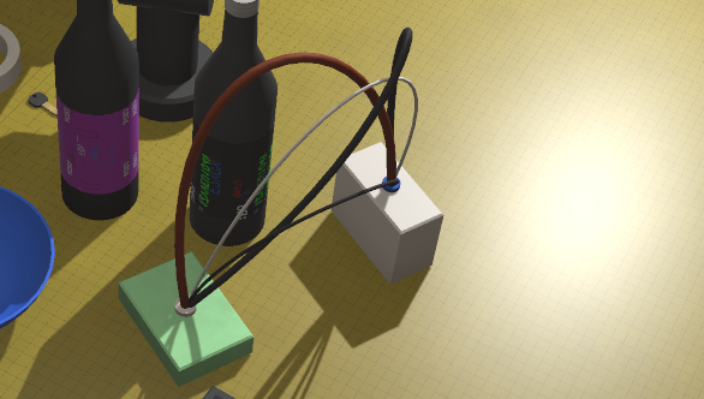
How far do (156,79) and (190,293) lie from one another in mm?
273

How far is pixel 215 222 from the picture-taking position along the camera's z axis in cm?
148.5

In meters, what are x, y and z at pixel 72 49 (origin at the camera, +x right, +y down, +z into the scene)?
(-0.249, -0.133, 1.365)

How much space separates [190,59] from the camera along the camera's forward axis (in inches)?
62.38

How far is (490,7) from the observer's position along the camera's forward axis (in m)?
1.787

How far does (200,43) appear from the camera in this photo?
5.391ft

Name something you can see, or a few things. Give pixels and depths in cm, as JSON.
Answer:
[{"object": "bottle", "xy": [96, 100], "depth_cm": 138.7}]

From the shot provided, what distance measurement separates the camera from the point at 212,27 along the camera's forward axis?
67.46 inches

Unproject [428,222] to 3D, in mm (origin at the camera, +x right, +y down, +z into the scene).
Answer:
(73, 22, 1454)

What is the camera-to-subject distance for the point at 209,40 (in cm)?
169.9

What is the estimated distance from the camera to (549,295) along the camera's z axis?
4.962ft

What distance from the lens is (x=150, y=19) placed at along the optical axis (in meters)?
1.532
